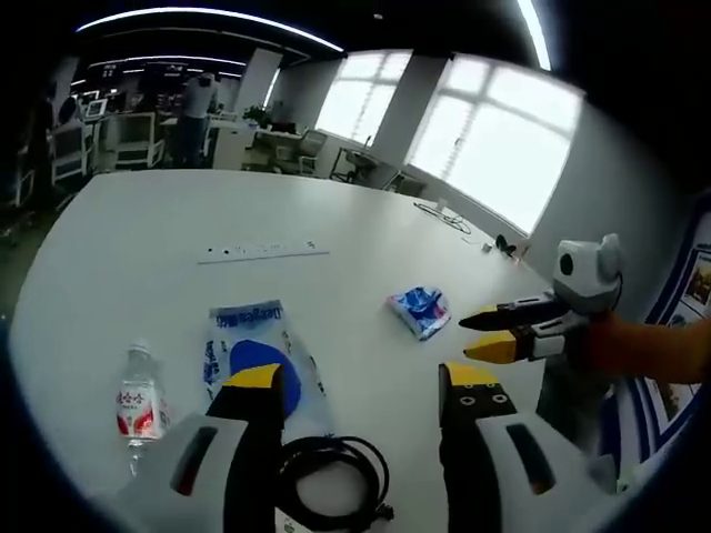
please estimate depth for the surface at x=421, y=220
I need it in inches. Tell me briefly.
Roughly 44 in.
Which is nearer in depth, the surface at x=468, y=217 or the surface at x=407, y=130? Answer in a sentence.
The surface at x=468, y=217 is the nearer one.
Which is at a greater distance from the camera, the surface at x=343, y=268 or the surface at x=437, y=452? Answer in a sentence.
The surface at x=343, y=268 is the more distant one.
Need depth of the surface at x=220, y=156 from the camera. I need it in inches. Tell me briefly.
91 in or so.
how about the surface at x=164, y=311, is it farther than 6 in from the camera
Return a boolean.
true
How far is the surface at x=407, y=130 located from the surface at x=343, y=268? I need it in inches. Tell me briefly.
Estimated: 111 in.
Q: distance between the surface at x=437, y=452 and the surface at x=164, y=311? I need it in inches. Tell me briefly.
Somewhere around 16 in.
